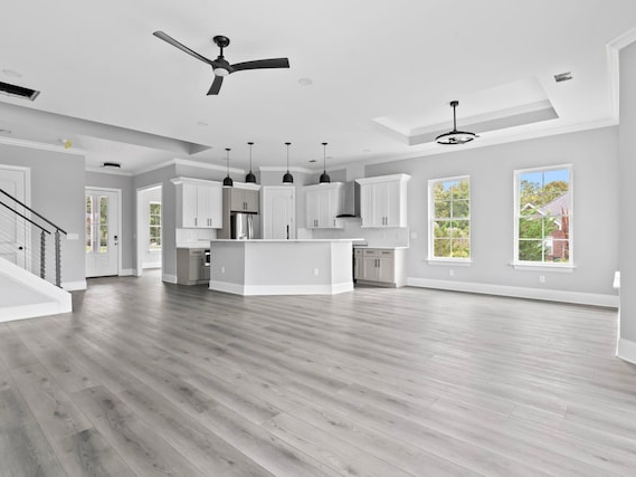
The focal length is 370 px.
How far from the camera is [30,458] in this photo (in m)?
1.73

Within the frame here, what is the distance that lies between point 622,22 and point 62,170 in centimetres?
853

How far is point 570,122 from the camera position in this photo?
581 cm

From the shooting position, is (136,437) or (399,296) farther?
(399,296)

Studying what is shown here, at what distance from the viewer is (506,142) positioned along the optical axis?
6696 millimetres

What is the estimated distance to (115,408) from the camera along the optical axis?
223 cm

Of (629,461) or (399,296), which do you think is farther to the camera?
(399,296)

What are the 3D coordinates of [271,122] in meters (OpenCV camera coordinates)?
(-0.74, -1.83, 5.78)

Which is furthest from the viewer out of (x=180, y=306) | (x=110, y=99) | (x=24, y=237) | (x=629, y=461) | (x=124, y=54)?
(x=24, y=237)

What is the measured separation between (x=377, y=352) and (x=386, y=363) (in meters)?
0.30

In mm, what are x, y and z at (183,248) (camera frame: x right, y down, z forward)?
(-3025, 226, 8202)

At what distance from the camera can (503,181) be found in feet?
22.2

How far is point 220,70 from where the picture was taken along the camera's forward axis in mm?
3369

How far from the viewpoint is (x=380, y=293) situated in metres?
6.93

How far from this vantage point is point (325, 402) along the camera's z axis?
236 cm

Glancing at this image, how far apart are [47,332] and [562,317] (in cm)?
623

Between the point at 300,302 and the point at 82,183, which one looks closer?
the point at 300,302

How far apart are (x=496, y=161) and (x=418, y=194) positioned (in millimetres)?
1626

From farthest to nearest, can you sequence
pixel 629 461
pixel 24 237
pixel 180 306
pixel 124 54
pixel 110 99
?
1. pixel 24 237
2. pixel 180 306
3. pixel 110 99
4. pixel 124 54
5. pixel 629 461

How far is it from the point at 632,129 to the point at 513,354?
2.22 metres

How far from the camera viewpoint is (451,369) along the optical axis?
298 cm

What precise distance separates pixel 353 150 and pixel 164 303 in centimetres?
466

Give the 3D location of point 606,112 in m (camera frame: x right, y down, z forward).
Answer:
(4.07, -1.79, 5.36)
